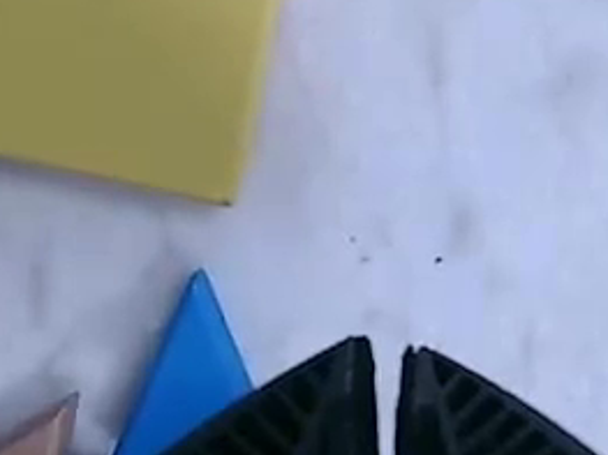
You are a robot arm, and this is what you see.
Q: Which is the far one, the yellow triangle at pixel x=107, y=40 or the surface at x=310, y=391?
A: The yellow triangle at pixel x=107, y=40
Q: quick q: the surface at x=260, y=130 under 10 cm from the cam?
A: No
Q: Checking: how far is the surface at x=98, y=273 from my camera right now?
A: 17 cm
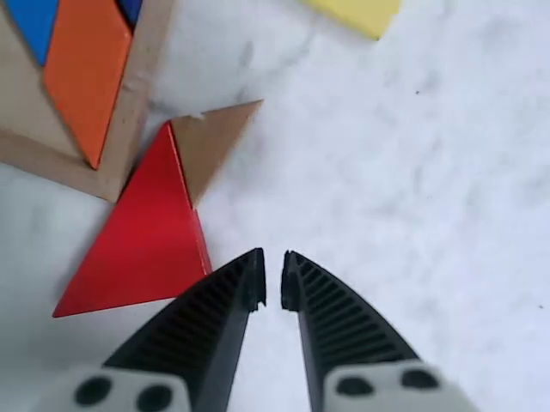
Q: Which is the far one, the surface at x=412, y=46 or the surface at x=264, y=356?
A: The surface at x=264, y=356
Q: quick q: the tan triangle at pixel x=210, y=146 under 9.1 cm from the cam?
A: No
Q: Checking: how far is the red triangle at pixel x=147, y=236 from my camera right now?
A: 15 cm
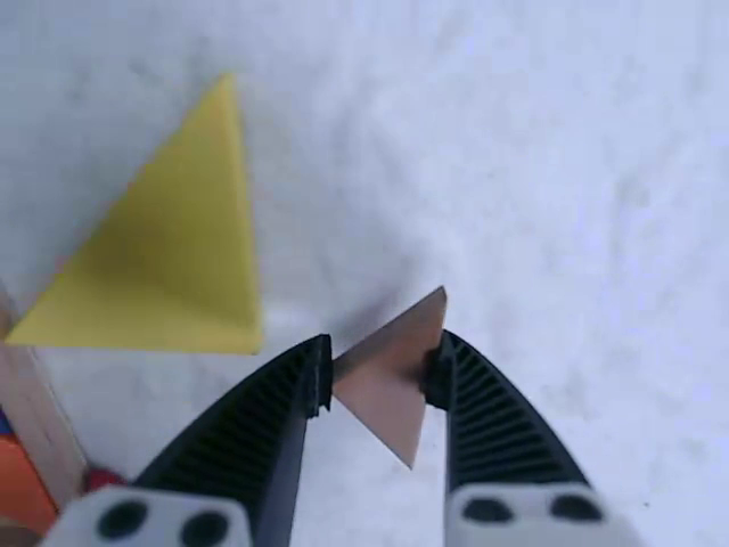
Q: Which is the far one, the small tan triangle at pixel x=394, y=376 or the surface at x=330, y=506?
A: The surface at x=330, y=506
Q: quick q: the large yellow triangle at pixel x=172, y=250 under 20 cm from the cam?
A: Yes
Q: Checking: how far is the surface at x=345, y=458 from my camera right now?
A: 16 cm
